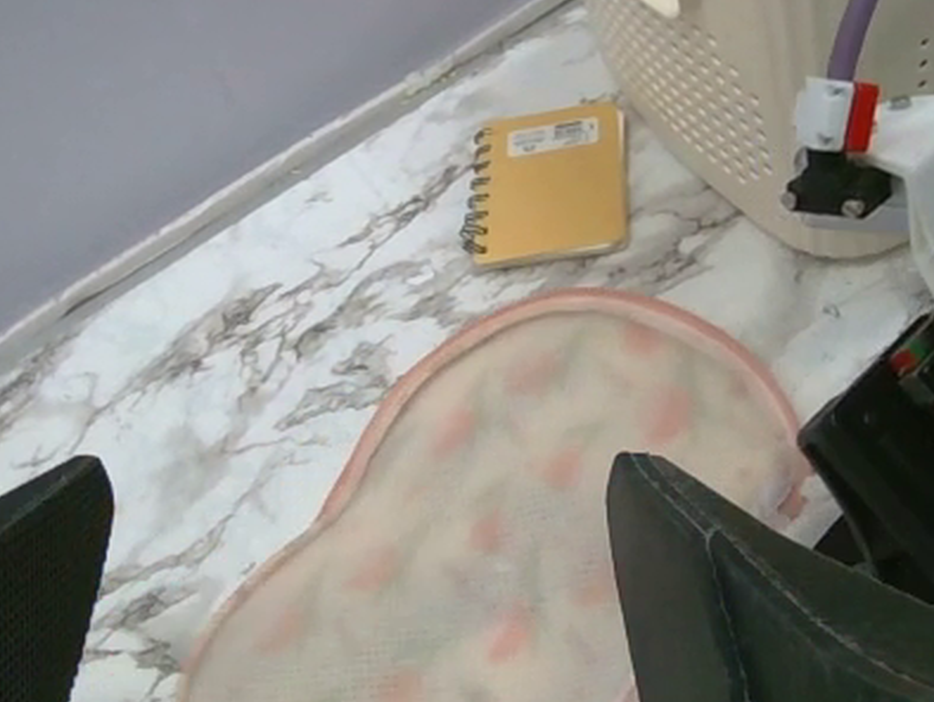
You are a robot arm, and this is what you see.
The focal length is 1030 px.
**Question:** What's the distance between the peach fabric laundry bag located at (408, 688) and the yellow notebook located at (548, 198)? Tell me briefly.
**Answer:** Best guess: 26.3 centimetres.

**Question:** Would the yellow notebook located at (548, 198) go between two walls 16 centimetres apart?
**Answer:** Yes.

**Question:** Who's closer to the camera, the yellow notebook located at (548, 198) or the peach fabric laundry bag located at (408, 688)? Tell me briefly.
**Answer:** Should be the peach fabric laundry bag.

